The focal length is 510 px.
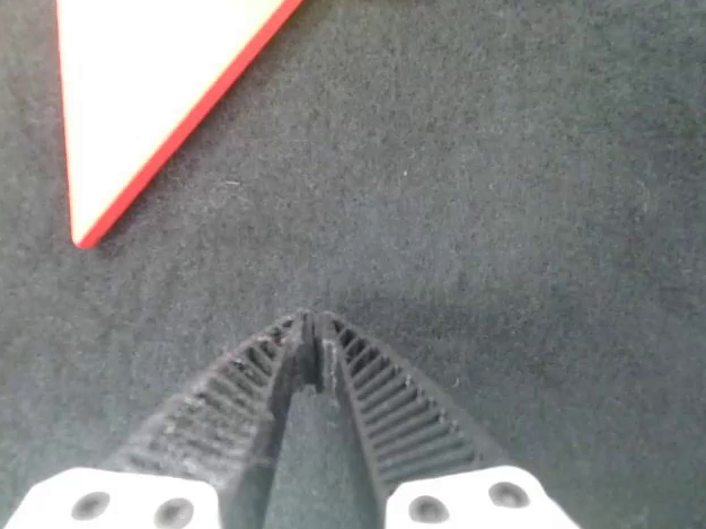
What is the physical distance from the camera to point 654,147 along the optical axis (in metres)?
0.137

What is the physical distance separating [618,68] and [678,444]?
100mm

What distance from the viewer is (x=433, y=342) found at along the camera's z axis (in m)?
0.135

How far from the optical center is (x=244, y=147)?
138mm

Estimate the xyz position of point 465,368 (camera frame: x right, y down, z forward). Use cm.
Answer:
(2.9, 2.7, 13.5)

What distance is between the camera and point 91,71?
0.132 meters

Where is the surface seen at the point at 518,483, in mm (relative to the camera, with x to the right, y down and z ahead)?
(24, 32, 76)

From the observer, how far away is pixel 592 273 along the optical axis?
136 millimetres

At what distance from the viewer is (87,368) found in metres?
0.135

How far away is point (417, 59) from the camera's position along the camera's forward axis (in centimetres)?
13.9

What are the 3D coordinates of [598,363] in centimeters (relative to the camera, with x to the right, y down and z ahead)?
(6.4, 2.6, 13.5)

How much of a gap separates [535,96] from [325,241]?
0.069 metres

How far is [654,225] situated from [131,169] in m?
0.137

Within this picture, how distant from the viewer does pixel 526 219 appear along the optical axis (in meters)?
0.137

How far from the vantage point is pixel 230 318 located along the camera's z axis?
13.5cm

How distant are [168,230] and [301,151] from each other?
0.136 ft

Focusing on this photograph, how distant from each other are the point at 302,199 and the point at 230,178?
0.020 metres

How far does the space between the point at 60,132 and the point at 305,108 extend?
6.7 cm
